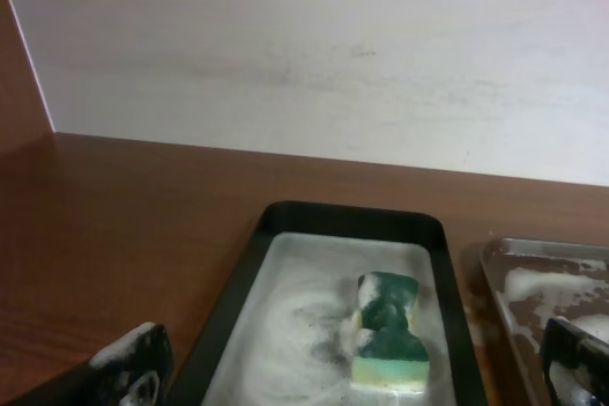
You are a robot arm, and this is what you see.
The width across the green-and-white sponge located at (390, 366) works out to 52 mm.
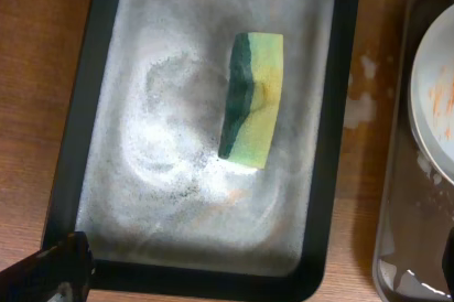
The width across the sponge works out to 37 mm.
